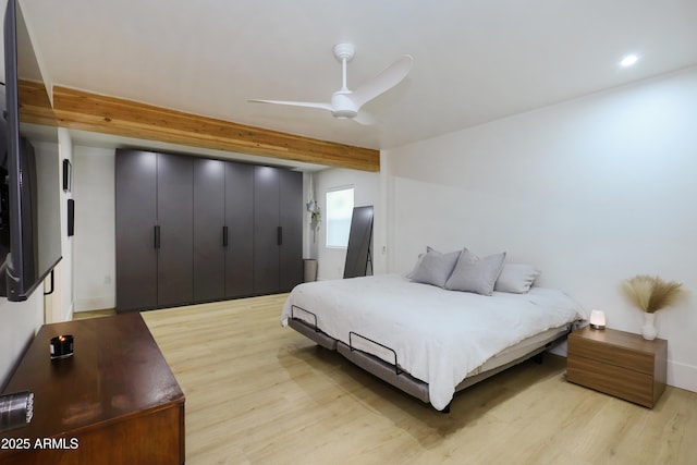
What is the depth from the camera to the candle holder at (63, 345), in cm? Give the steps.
Edge pixels: (61, 335), (61, 358)
Physical size across the line of sight ≈ 11.2 cm
Size in pixels = 358 − 335 = 23 px
Focal length ≈ 320 px
Depth = focal length × physical size ÷ size in pixels = 320 × 11.2 ÷ 23 = 155.8 cm
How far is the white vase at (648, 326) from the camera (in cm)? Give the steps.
Edge pixels: (649, 312), (649, 340)
Physical size across the line of sight ≈ 22.6 cm
Size in pixels = 340 − 312 = 28 px
Depth = focal length × physical size ÷ size in pixels = 320 × 22.6 ÷ 28 = 258.3 cm
